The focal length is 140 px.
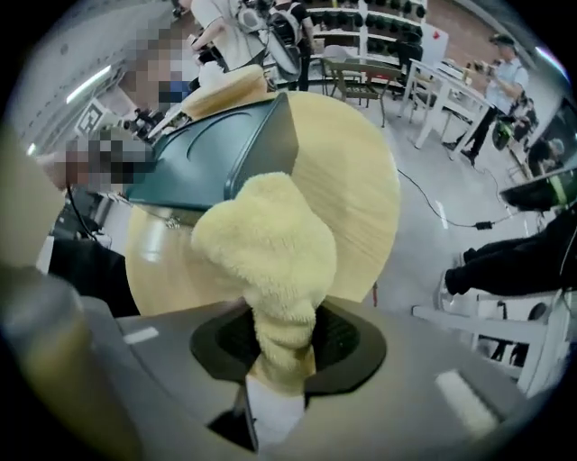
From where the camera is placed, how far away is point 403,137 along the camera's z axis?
3.633ft

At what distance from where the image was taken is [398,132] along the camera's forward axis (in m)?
1.140

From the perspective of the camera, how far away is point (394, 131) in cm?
115.3
